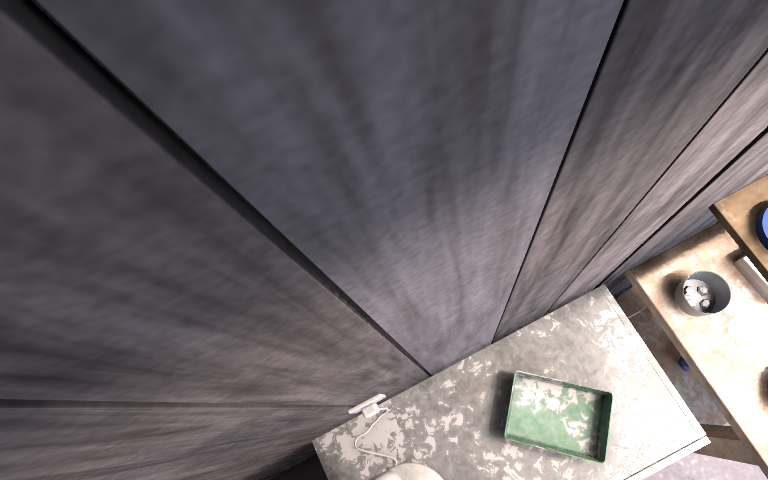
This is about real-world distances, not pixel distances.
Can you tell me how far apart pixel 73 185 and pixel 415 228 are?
0.224 metres

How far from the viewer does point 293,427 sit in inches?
40.13

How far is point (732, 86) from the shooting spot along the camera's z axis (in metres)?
0.431

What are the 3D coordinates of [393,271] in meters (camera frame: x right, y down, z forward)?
(0.008, 0.025, 0.425)

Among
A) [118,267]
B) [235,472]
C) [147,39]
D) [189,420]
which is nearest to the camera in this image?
[147,39]

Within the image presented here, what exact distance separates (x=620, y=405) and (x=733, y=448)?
40.4 cm

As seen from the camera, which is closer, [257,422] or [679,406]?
[257,422]

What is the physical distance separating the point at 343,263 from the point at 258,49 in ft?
0.686

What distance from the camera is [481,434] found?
1.380 metres

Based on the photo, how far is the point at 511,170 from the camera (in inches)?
13.77

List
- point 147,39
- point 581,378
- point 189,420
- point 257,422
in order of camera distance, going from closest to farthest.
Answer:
point 147,39 < point 189,420 < point 257,422 < point 581,378

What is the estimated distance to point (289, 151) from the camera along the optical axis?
0.695ft

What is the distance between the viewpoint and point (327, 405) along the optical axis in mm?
1010

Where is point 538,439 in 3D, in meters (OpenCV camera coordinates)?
(0.393, 0.507, 1.354)

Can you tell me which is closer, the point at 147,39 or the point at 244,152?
the point at 147,39

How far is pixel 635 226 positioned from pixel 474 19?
759 mm

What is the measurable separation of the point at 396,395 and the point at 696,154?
1.039 meters

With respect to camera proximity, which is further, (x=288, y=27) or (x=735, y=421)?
(x=735, y=421)

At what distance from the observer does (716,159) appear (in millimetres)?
677

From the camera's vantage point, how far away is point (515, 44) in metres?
0.221

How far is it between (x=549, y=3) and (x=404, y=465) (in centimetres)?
134.4

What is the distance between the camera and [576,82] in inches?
11.02

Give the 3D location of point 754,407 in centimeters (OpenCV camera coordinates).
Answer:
(89.7, 40.6, 129.0)
